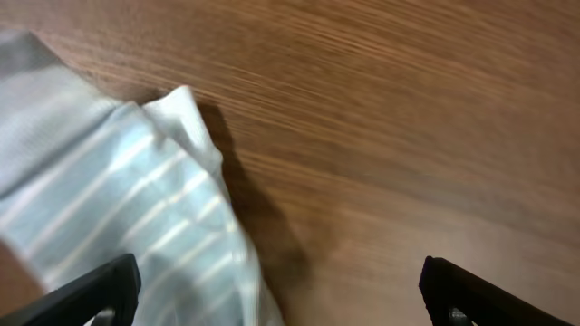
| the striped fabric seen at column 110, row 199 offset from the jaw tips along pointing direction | 0.020 m |
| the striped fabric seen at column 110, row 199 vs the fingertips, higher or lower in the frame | Higher |
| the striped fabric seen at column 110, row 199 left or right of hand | Left |
